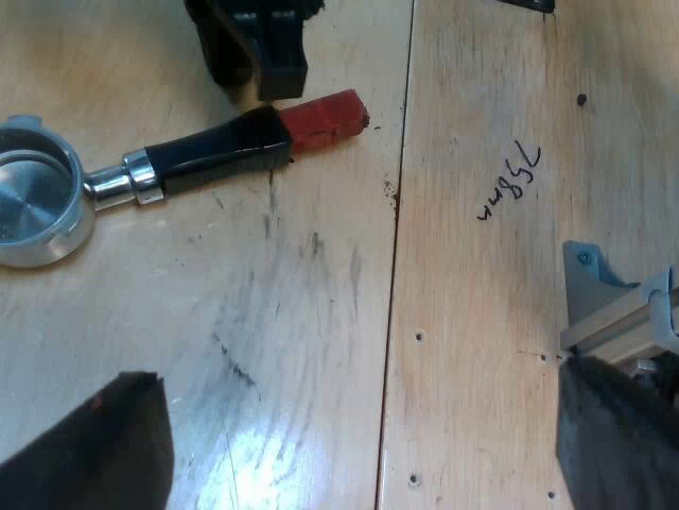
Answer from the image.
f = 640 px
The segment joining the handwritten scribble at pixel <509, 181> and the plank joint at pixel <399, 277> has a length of 9.8 cm.
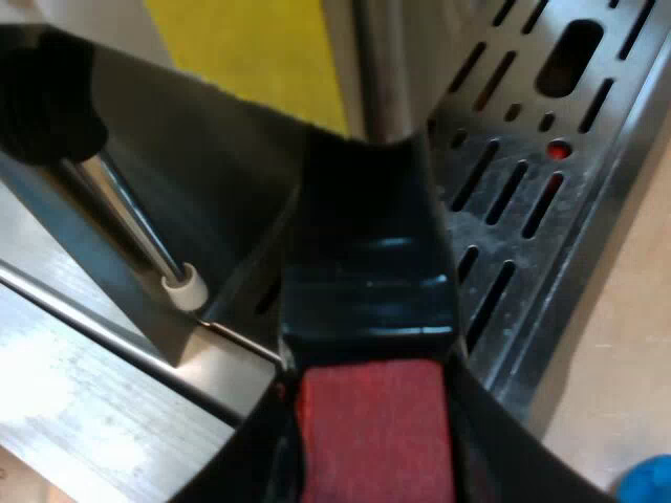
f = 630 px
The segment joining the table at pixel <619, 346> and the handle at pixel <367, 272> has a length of 23.3 cm.
